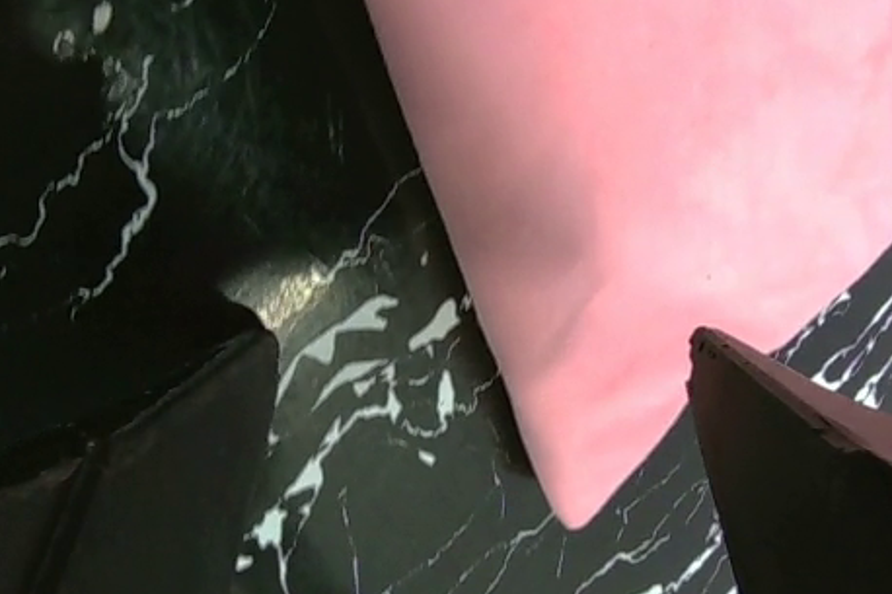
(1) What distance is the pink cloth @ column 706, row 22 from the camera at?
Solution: 17.3 cm
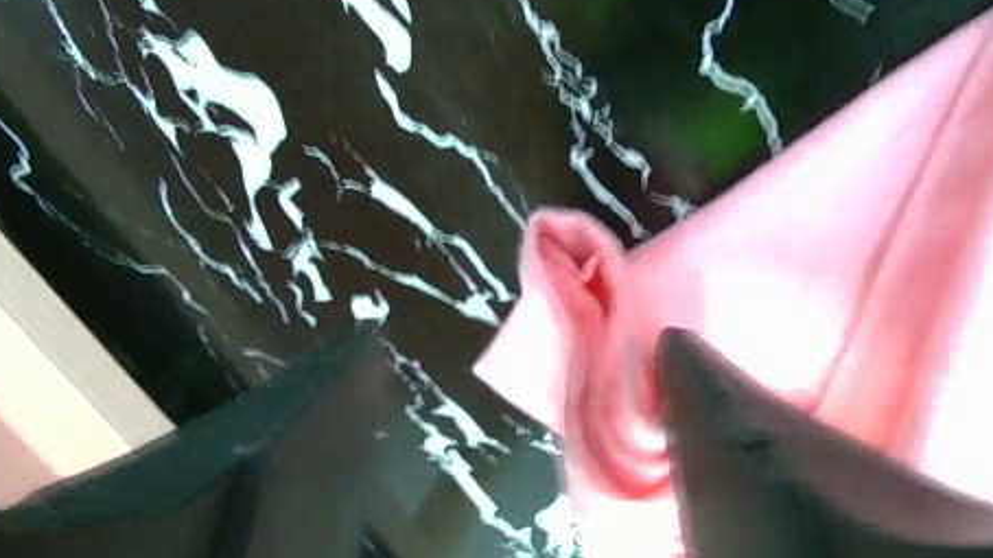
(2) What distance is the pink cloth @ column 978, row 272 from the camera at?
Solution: 12.8 cm
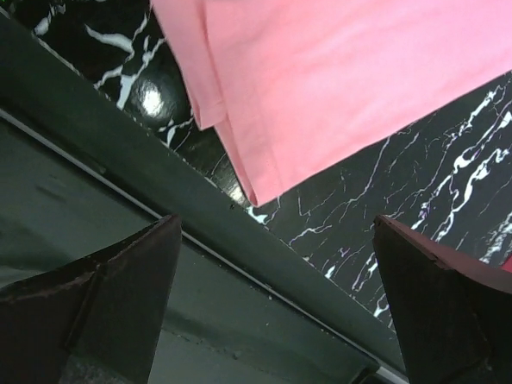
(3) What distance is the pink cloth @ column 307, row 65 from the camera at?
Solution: 22.6 cm
